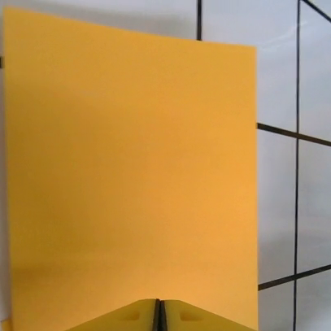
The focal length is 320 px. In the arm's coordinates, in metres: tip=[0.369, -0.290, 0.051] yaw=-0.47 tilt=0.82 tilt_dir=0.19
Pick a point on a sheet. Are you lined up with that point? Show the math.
Sheet: pixel (129, 163)
Going straight down, the gripper lands at: (88, 283)
Error right in the image ≈ 0.018 m
Error up in the image ≈ 0.048 m
Image right, in the arm's axes = (cos(yaw), sin(yaw)) = (cos(-0.47), sin(-0.47)) = (0.892, -0.453)
Image up, in the arm's axes = (-sin(yaw), cos(yaw)) = (0.453, 0.892)
Move = error right × image right + error up × image up = 0.018 × (0.892, -0.453) + 0.048 × (0.453, 0.892) = (0.038, 0.035) m
New position = tip + move = (0.369, -0.290) + (0.038, 0.035) = (0.407, -0.255) m
Distance to move = √(0.038² + 0.035²) = 0.052 m
Lined up (within 0.02 m)? 0.052 ≥ 0.02, so no
